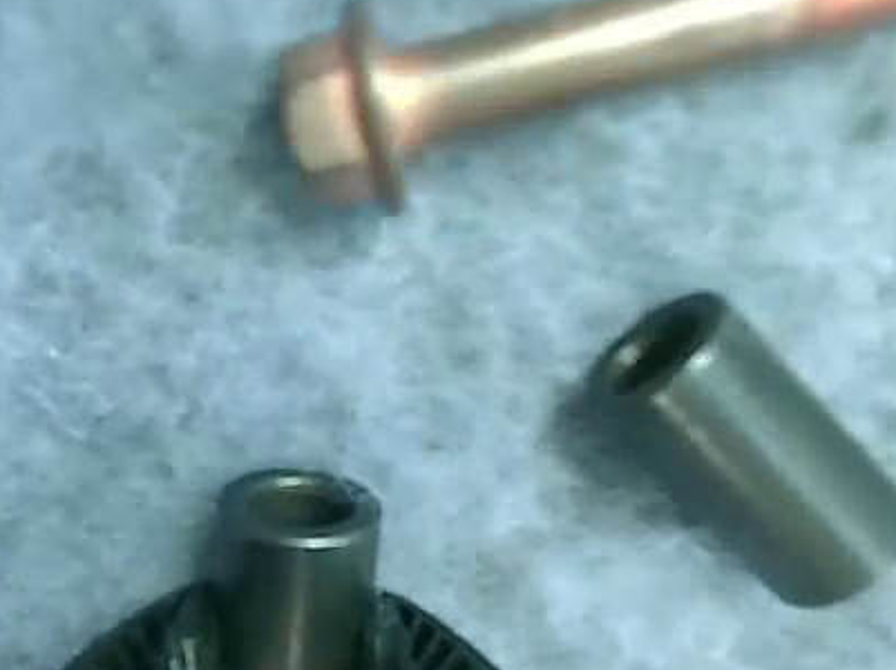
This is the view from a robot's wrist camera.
Give your best guess for how wide the grey metal sleeve located at x=713, y=414 is. ~0.017m
Compute the real length of the grey metal sleeve located at x=713, y=414. ~0.036m
Between the copper bolt located at x=363, y=106 and the grey metal sleeve located at x=713, y=414, what's the distance? ~0.045m
